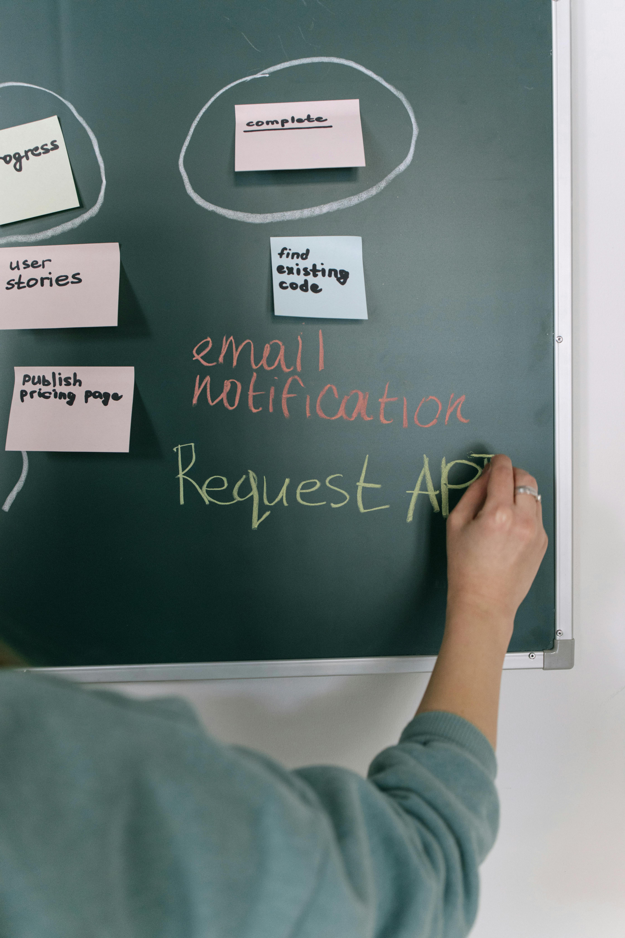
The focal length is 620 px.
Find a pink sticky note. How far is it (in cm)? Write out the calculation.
Position in the image: (298, 135)
Endpoints: (234, 138), (362, 132)
Apparent size = √((362 - 234)² + (138 - 132)²) = 128 px
Physical size ≈ 12.3 cm
Distance from the camera = focal length · physical size / apparent size = 620 · 12.3 / 128 = 59.6 cm
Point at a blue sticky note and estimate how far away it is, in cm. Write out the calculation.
Position in the image: (319, 277)
Endpoints: (272, 265), (364, 288)
Apparent size = √((364 - 272)² + (288 - 265)²) = 95 px
Physical size ≈ 9.3 cm
Distance from the camera = focal length · physical size / apparent size = 620 · 9.3 / 95 = 60.7 cm
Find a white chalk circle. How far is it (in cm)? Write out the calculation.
Position in the image: (313, 209)
Endpoints: (187, 192), (412, 117)
Apparent size = √((412 - 187)² + (192 - 117)²) = 237 px
Physical size ≈ 23.2 cm
Distance from the camera = focal length · physical size / apparent size = 620 · 23.2 / 237 = 60.7 cm
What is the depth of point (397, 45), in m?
0.60
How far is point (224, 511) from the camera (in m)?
0.63
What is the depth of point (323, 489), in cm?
62.4
